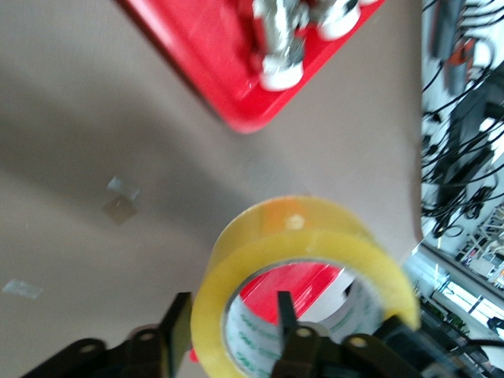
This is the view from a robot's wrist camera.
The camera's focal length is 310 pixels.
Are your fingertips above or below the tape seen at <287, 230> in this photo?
Below.
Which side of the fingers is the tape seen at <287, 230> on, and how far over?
2.6 cm to the right.
